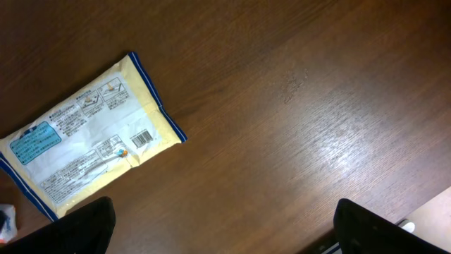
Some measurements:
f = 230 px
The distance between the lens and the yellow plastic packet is 11.9 inches.
